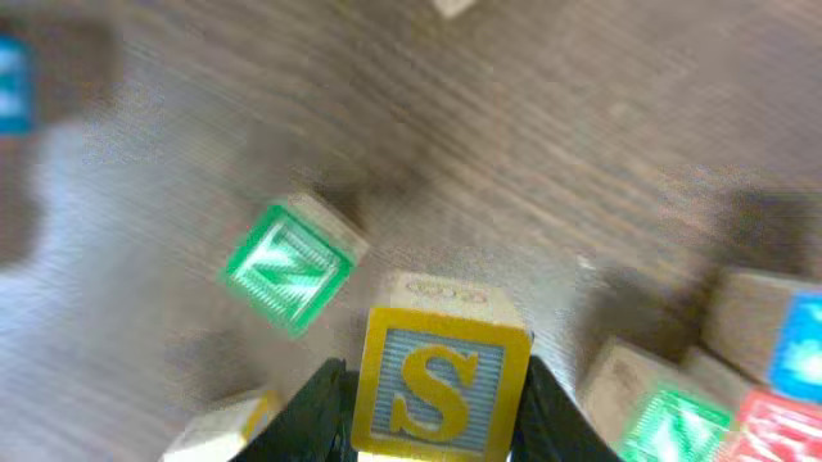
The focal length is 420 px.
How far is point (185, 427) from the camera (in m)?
0.17
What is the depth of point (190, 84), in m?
0.14
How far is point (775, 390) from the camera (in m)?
0.13
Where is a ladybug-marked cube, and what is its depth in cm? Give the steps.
Pixel: (446, 352)
Edges: (364, 358), (523, 384)
Apparent size = √((523 - 364)² + (384 - 358)²) = 161 px
Physical size ≈ 3.0 cm
Depth = focal length × physical size / apparent size = 420 × 3.0 / 161 = 7.8 cm
